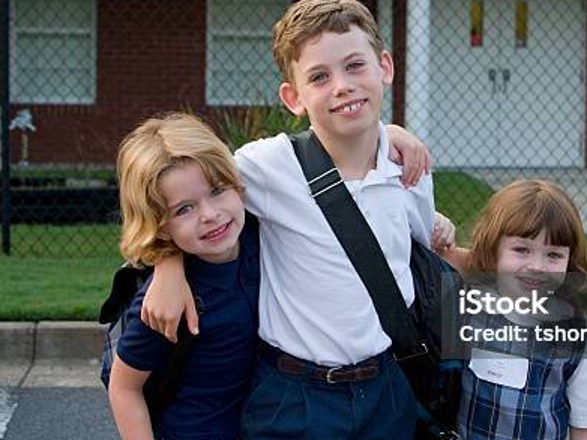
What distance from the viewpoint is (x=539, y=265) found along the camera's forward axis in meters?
2.56

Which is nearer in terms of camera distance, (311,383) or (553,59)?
(311,383)

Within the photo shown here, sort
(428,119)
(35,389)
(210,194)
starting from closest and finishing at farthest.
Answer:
(210,194) → (35,389) → (428,119)

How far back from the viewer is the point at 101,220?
32.5 feet

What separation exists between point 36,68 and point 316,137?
13.5m

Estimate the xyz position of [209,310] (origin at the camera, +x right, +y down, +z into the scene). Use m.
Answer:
(-0.16, 0.17, 2.42)

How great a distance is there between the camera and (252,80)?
15.5m

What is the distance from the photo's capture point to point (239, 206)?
2.41 meters

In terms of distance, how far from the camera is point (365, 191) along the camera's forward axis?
2.48 metres

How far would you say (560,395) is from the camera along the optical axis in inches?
101

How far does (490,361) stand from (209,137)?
0.74 m

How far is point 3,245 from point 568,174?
25.9ft

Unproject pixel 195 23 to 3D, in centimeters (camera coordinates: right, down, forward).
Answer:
(-120, -242, 1547)

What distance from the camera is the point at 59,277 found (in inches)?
291

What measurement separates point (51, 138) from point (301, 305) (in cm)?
1349

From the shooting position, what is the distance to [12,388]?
224 inches

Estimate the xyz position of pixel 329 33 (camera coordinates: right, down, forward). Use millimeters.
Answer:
(70, -363, 2439)

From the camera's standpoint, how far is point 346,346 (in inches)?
94.5

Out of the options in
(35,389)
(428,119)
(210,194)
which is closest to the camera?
(210,194)

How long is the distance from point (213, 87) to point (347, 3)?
1320cm

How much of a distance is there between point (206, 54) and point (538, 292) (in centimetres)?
1321

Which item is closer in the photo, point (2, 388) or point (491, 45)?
point (2, 388)

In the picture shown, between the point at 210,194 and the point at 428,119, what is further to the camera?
the point at 428,119
